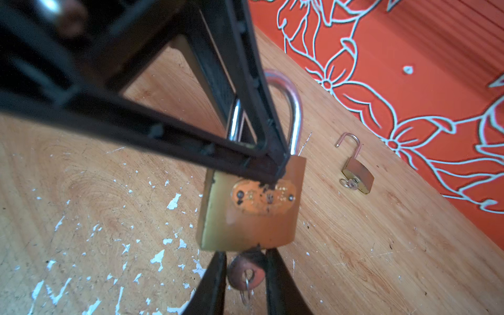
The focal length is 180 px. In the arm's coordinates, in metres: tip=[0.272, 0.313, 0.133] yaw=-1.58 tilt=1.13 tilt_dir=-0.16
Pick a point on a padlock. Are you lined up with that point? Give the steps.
Padlock: at (247, 211)
Spot straight below the gripper: (243, 252)
Gap right in the picture: about -0.010 m (measured in the arm's xy plane; from this camera angle, the point appears right of the landing spot)
Gap up in the picture: about 0.008 m
Picture right, in the arm's axes = (cos(yaw), sin(yaw)) = (cos(-1.58), sin(-1.58)) = (-0.009, -1.000)
Picture up, in the arm's axes = (-sin(yaw), cos(yaw)) = (1.000, -0.009)
Move = gap right * picture right + gap up * picture up = -0.010 * (-0.009, -1.000) + 0.008 * (1.000, -0.009) = (0.008, 0.010) m
New position = tip + move = (0.272, 0.313) + (0.008, 0.010) = (0.280, 0.323) m
Distance to move = sqrt(0.008^2 + 0.010^2) = 0.013 m
Lined up (within 0.02 m)? 0.013 < 0.02, so yes
